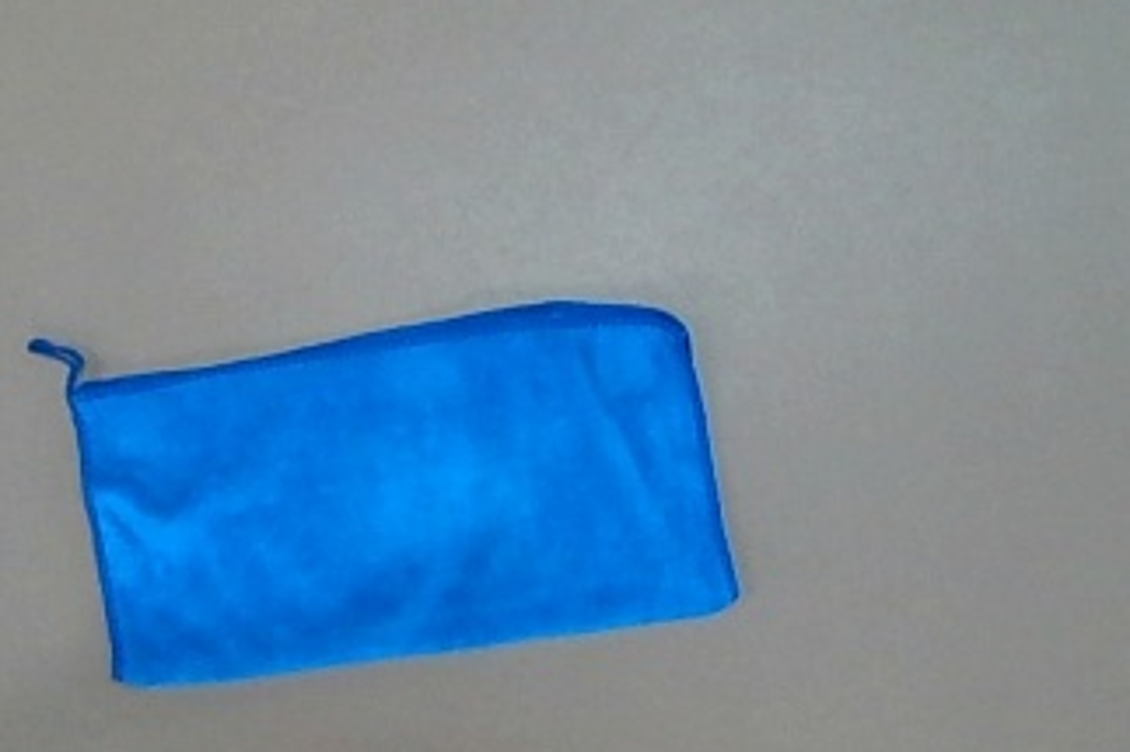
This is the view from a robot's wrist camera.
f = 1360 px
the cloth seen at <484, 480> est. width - 14.8 centimeters.
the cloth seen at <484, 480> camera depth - 63.0 centimeters.
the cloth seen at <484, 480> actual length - 28.8 centimeters.
